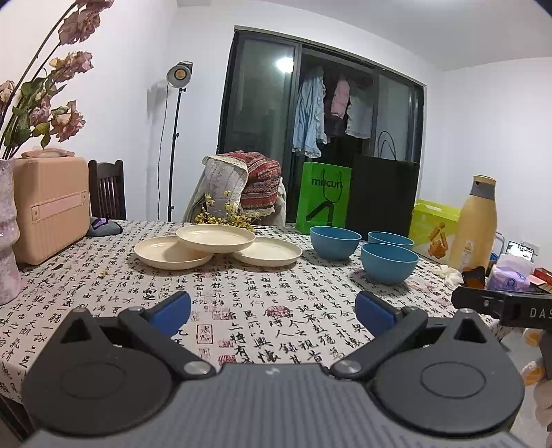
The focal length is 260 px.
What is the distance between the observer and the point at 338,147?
341.0 cm

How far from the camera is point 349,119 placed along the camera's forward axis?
316.0 cm

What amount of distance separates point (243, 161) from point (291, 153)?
1133 millimetres

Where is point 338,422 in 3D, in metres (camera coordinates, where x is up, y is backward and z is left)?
(-0.039, -0.040, -0.013)

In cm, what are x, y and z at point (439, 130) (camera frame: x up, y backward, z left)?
(127.7, -264.3, -212.4)

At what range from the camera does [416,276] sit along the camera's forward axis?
63.4 cm

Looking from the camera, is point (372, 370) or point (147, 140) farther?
point (147, 140)

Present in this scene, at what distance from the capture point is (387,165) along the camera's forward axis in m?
0.908

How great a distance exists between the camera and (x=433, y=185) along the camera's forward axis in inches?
109.77

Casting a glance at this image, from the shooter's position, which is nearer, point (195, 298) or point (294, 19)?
point (195, 298)

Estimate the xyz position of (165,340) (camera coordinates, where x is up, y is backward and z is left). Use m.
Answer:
(-0.035, -0.070, 0.034)

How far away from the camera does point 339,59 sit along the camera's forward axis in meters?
2.367

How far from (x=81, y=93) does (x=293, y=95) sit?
2.003 meters

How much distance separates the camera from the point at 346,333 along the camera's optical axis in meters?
0.371

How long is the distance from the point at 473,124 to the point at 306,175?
278.3 cm

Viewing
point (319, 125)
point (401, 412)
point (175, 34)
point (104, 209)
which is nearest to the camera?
point (401, 412)

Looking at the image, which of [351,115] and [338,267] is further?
[351,115]

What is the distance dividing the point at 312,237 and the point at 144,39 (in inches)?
66.82

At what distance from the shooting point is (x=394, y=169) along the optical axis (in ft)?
2.947

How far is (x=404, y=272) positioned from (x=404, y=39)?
3.250 meters

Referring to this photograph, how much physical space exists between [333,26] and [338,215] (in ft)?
7.970

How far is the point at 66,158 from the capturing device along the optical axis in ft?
1.575

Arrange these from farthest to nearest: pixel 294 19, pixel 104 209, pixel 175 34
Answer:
pixel 294 19
pixel 175 34
pixel 104 209
